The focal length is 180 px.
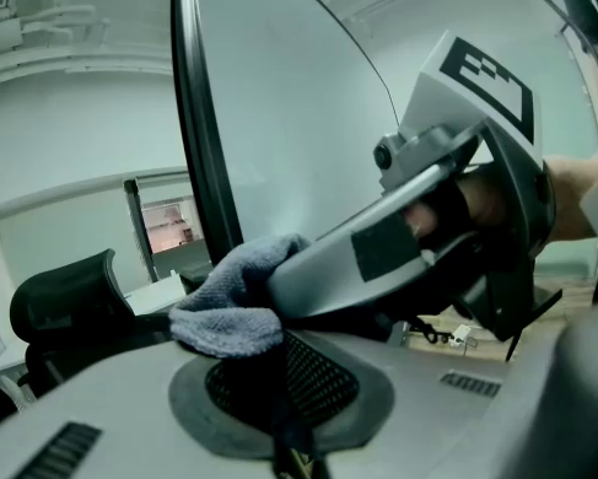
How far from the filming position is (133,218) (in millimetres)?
1315

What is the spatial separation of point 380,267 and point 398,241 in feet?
0.04

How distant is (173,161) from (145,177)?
32.3 cm

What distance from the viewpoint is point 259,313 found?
3.17 inches

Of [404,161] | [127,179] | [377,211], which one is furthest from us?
[127,179]

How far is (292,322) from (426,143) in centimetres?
12.1

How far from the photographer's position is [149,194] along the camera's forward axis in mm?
1422

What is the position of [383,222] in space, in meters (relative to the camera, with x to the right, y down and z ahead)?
(0.036, -0.007, 0.076)

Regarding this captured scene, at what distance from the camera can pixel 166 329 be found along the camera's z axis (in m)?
0.28

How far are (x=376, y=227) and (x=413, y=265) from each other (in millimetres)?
23

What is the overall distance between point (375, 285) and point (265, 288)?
0.05 meters

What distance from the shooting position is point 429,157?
8.7 centimetres

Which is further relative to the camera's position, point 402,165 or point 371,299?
point 402,165

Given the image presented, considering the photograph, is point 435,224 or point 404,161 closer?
point 435,224

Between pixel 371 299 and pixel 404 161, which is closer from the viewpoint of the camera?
pixel 371 299

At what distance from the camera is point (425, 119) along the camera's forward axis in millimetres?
89

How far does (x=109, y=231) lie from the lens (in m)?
1.13

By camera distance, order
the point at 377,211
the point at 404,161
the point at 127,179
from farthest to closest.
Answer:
the point at 127,179, the point at 404,161, the point at 377,211

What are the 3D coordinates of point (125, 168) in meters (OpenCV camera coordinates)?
(-1.485, -0.617, 1.127)

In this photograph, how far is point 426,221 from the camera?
78mm

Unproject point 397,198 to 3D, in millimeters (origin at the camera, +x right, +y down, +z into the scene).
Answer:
(43, -17, 76)

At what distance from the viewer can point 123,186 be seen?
117.6 centimetres
